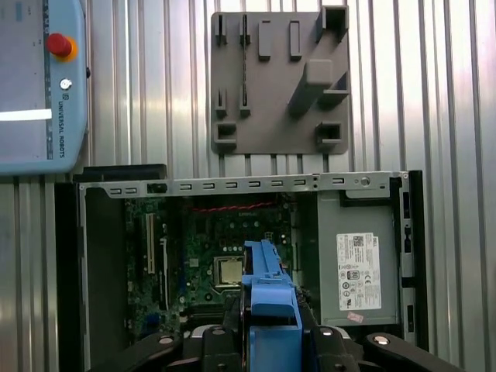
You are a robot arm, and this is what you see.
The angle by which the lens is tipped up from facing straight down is 2 degrees.
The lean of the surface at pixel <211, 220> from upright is 86 degrees.
